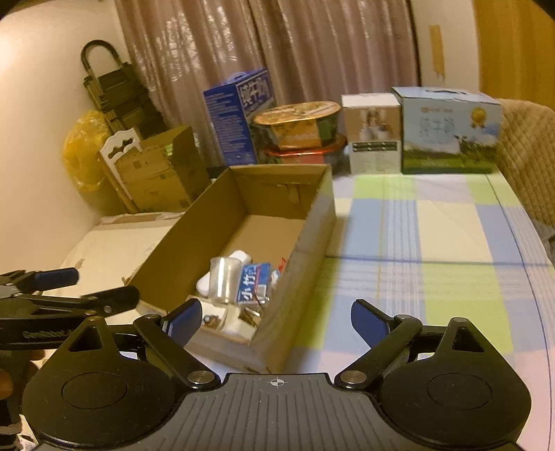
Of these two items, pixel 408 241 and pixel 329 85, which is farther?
pixel 329 85

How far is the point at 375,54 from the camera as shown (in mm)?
1072

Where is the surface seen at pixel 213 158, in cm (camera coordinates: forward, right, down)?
(189.8, -49.7, -62.5)

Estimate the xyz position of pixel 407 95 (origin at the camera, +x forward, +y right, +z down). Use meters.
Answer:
(0.459, 0.289, -0.321)

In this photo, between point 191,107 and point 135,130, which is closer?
point 135,130

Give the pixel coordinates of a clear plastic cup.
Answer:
[224,279]

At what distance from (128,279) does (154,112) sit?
140.6 cm

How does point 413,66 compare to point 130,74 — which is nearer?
point 413,66

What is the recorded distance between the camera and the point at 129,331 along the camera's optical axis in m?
0.077

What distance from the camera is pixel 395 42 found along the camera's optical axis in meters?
1.029

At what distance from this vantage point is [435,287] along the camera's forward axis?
0.352 m

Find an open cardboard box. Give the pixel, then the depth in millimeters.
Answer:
(305, 249), 339 millimeters

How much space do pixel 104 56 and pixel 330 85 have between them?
1.655 meters

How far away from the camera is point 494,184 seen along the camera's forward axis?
1.561ft

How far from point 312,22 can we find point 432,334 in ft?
5.314

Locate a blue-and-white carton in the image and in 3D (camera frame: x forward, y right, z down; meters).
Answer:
(252,282), at (0.404, -0.039, 0.068)

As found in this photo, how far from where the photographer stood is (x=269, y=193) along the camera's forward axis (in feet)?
1.715

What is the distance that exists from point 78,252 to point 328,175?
5.115 ft

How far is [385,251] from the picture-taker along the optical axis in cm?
43.1

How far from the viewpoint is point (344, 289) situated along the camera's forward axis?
39.8 cm
